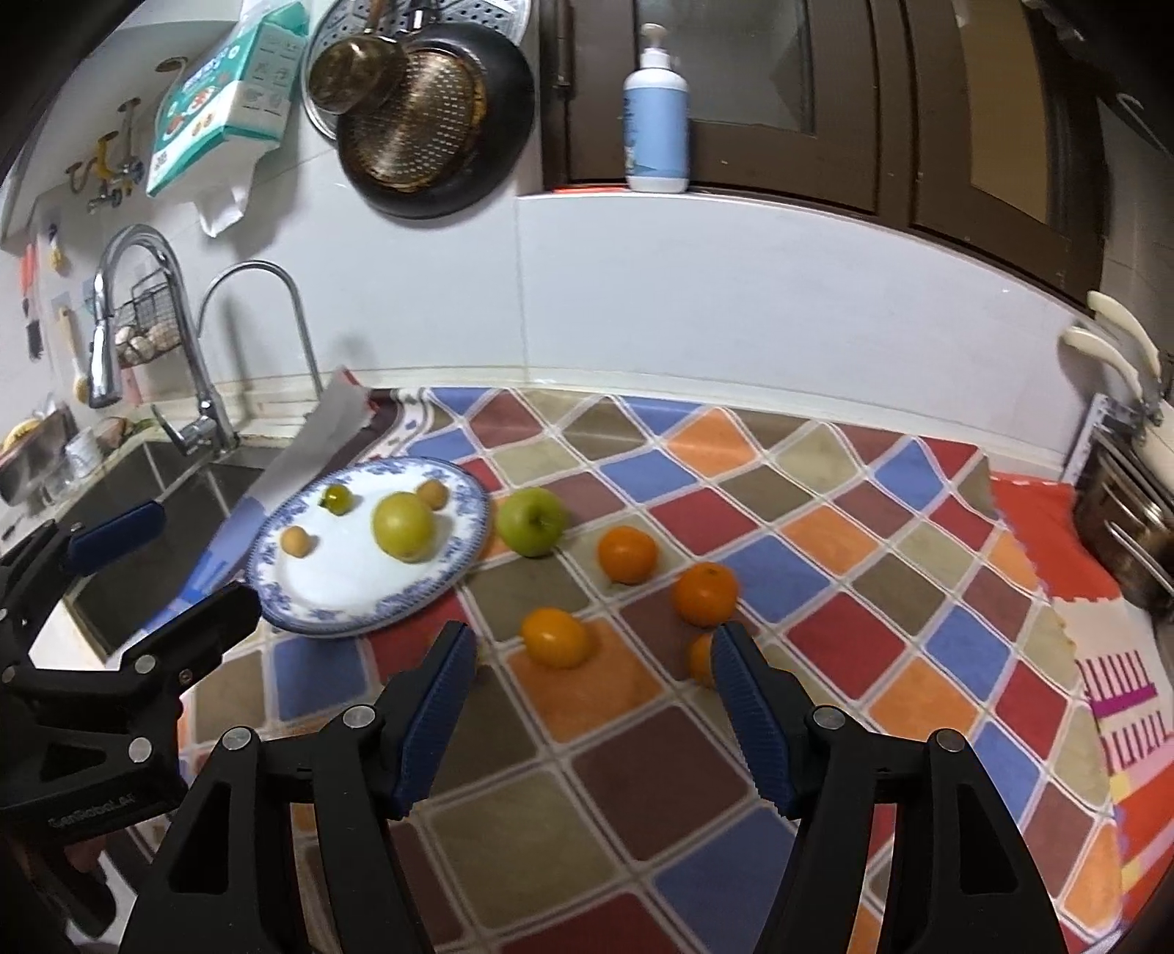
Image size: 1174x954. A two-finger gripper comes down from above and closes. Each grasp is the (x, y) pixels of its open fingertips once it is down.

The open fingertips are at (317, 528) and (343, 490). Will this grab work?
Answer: Yes

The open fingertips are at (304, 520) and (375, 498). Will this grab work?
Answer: Yes

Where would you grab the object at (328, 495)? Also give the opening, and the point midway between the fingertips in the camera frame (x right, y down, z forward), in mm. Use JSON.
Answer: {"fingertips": [[313, 511], [367, 504]], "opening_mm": 59, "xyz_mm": [-231, 2, 366]}

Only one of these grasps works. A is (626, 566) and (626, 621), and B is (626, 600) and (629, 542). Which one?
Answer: B

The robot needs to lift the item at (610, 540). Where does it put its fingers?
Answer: [[592, 547], [651, 599]]

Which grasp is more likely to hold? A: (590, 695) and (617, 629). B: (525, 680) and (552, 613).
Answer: B

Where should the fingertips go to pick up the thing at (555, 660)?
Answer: [[495, 642], [617, 666]]

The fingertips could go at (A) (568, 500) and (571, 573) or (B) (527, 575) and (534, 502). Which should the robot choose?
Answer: B

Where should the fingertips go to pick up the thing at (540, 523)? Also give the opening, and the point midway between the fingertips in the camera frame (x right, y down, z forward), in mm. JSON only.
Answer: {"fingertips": [[486, 555], [579, 517]], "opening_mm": 75, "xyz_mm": [-42, 22, 322]}

